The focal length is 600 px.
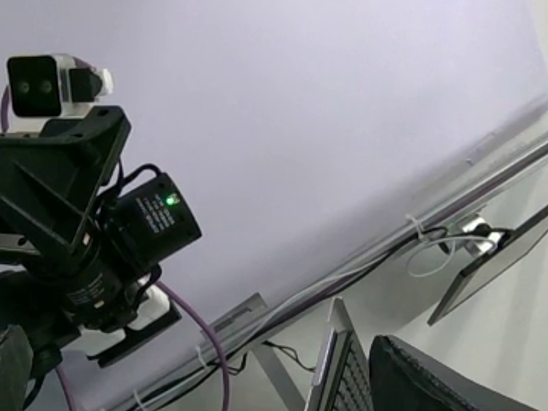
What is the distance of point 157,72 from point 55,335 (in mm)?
419

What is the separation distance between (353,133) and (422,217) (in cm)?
15.4

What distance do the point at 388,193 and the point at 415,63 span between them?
187 millimetres

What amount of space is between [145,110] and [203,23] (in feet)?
0.433

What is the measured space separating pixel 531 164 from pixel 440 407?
873 millimetres

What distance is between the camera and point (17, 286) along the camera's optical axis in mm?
456

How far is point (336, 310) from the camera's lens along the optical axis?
745 millimetres

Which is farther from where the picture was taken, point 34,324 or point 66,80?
point 34,324

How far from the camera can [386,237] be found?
868 millimetres

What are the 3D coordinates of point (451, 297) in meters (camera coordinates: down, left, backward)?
(0.126, -0.239, -0.823)

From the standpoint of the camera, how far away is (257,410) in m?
0.958

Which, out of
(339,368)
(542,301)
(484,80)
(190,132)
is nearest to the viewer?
(339,368)

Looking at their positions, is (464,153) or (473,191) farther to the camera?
(464,153)

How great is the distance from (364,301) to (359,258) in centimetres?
15.8

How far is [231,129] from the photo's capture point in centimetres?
82.1

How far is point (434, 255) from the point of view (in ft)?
2.827

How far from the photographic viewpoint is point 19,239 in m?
0.342

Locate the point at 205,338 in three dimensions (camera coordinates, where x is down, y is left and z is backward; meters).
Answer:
(0.195, 0.101, -0.858)

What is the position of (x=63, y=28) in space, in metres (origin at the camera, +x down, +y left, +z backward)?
(-0.213, 0.255, -0.728)

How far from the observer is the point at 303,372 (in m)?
0.930

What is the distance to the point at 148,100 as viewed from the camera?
30.64 inches

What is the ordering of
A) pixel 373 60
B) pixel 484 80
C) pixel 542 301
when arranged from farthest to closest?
pixel 542 301, pixel 484 80, pixel 373 60
